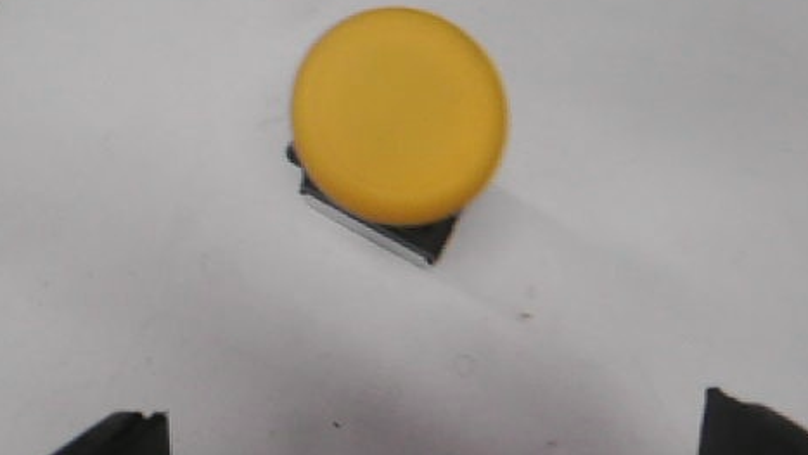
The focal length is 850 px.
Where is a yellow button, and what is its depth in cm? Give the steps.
Location: (400, 111)
Edge pixels: (400, 9), (400, 224)
Size in the image = 224 − 9 = 215 px
Actual size ≈ 3.9 cm
Distance = focal length × actual size ÷ size in the image = 850 × 3.9 ÷ 215 = 15.4 cm
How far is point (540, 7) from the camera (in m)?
0.232
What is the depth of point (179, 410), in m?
0.212
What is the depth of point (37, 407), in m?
0.209
